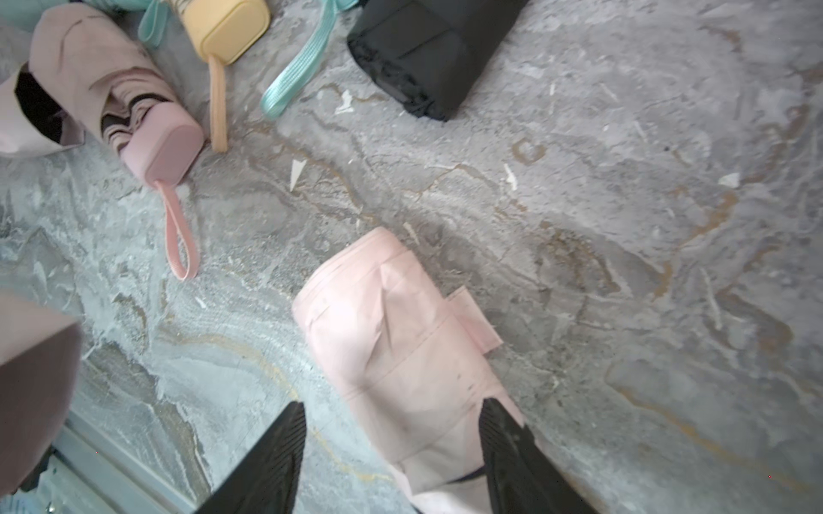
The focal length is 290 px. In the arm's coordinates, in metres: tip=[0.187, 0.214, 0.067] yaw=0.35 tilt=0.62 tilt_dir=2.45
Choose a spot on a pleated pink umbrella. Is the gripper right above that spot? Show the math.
Pleated pink umbrella: at (401, 339)
Spot straight below the gripper: (414, 395)
Offset right in the picture ≈ -0.005 m
Offset up in the picture ≈ 0.020 m
Picture right, in the arm's axes = (cos(yaw), sin(yaw)) = (cos(0.35), sin(0.35)) = (0.939, 0.343)
Picture up, in the arm's axes = (-sin(yaw), cos(yaw)) = (-0.343, 0.939)
Move = offset right · picture right + offset up · picture up = -0.005 · (0.939, 0.343) + 0.020 · (-0.343, 0.939) = (-0.012, 0.017) m
Target = tip + move = (0.187, 0.214) + (-0.012, 0.017) = (0.175, 0.231) m
Distance to move = √((-0.012)² + 0.017²) = 0.021 m
Lined up (within 0.02 m)? 0.021 ≥ 0.02, so no
